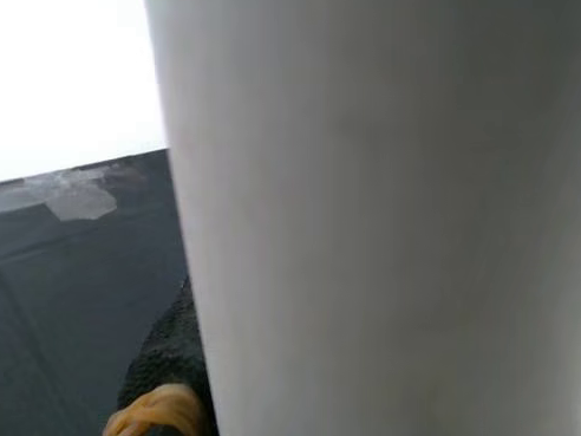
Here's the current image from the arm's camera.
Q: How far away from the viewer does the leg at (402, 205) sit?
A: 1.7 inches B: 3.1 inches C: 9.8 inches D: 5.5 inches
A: A: 1.7 inches
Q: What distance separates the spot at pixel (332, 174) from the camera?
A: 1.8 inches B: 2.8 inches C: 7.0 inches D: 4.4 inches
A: A: 1.8 inches
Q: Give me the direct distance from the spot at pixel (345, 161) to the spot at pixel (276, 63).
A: 0.4 inches.
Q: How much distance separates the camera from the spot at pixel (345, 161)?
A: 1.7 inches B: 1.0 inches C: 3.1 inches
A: A: 1.7 inches
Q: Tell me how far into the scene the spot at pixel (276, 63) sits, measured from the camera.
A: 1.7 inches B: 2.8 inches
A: A: 1.7 inches
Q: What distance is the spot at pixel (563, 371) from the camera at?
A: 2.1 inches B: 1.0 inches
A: A: 2.1 inches
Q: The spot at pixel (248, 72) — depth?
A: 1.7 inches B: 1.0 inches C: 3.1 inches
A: A: 1.7 inches
